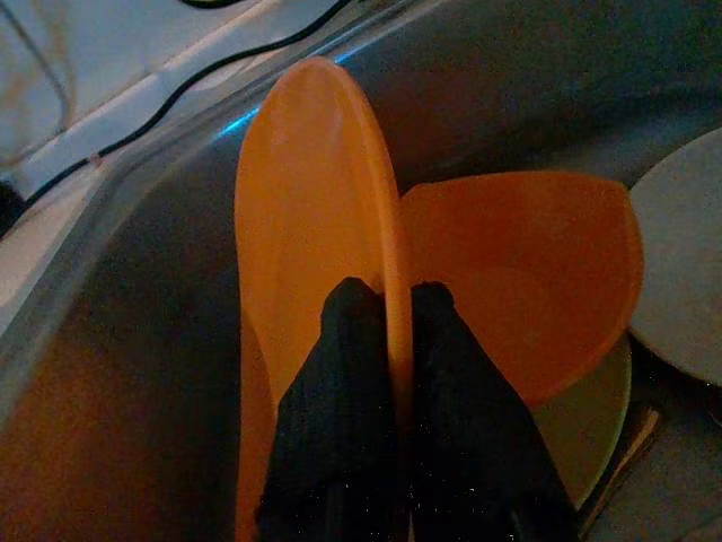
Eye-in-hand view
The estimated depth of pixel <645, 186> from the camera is 29 centimetres.
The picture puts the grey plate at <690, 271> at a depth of 25 centimetres.
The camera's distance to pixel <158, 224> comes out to 32 centimetres.
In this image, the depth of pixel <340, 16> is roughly 35 centimetres.
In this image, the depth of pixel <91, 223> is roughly 32 centimetres.
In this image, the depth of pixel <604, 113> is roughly 33 centimetres.
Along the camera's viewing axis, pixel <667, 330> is 24 centimetres out.
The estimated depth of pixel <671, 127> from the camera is 32 centimetres.
